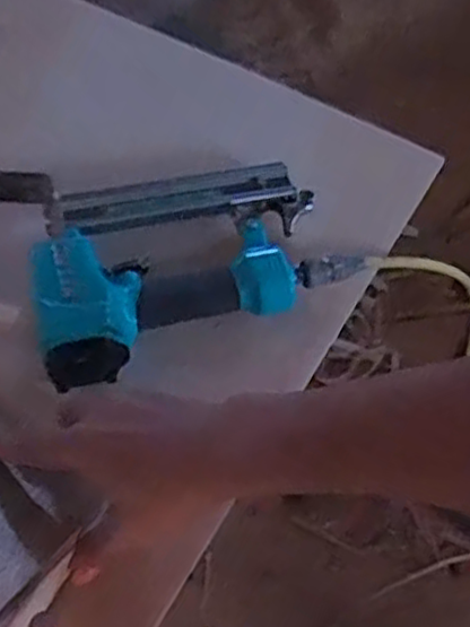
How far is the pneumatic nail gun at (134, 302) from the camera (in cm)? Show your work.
Edges: (32, 249), (312, 208)
Physical size ≈ 21.7 cm
Size in pixels = sqrt((312 - 32)^2 + (249 - 208)^2) = 283 px
Focal length ≈ 780 px
Depth = focal length * physical size / size in pixels = 780 * 21.7 / 283 = 59.8 cm
